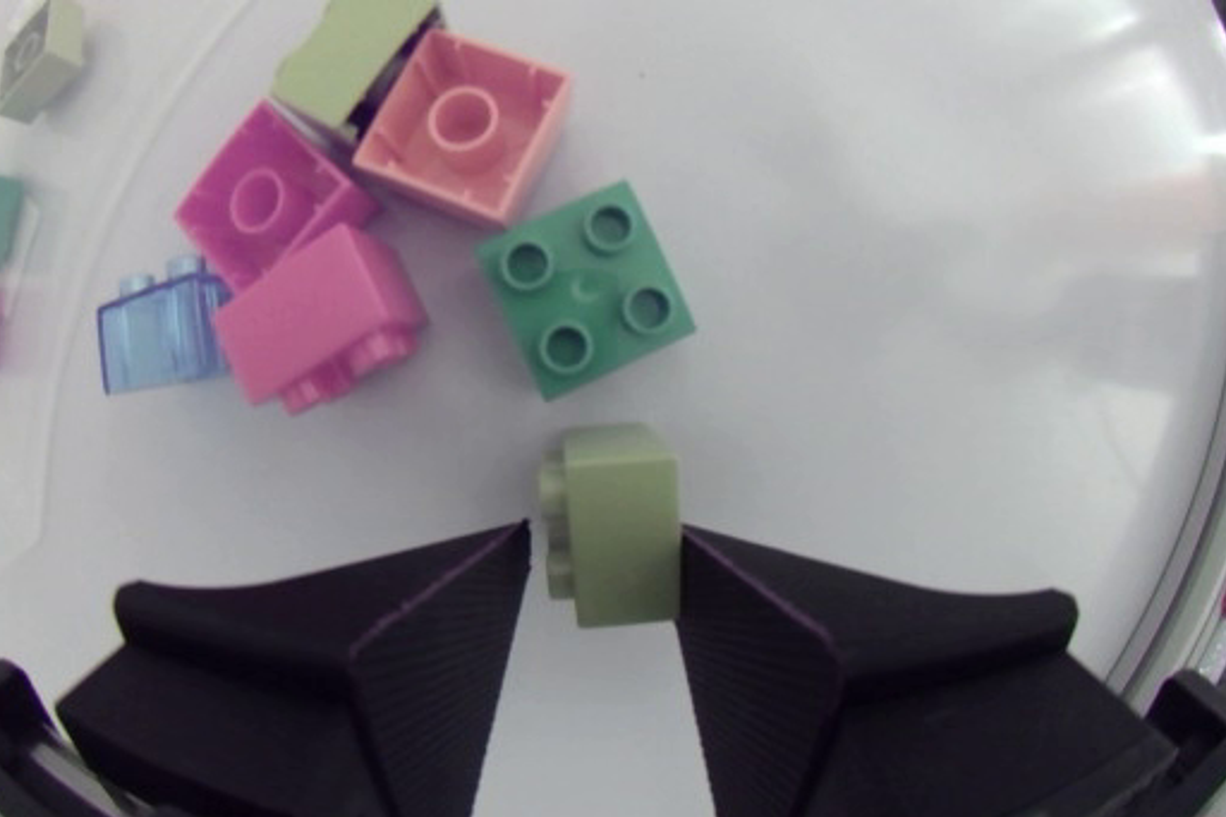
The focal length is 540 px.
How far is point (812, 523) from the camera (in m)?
0.126
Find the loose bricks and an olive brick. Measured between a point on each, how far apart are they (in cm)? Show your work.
Loose bricks: pixel (331, 312), depth ≈ 8.2 cm
Olive brick: pixel (616, 489), depth ≈ 8.5 cm
Gap in the image plane ≈ 5.5 cm
Depth gap = 8.5 − 8.2 = 0.3 cm
Straight-line distance = √(gap in the image plane² + depth gap²) = √(5.5² + 0.3²) = 5.5 cm
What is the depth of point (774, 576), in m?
0.066
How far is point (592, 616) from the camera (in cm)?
8.8
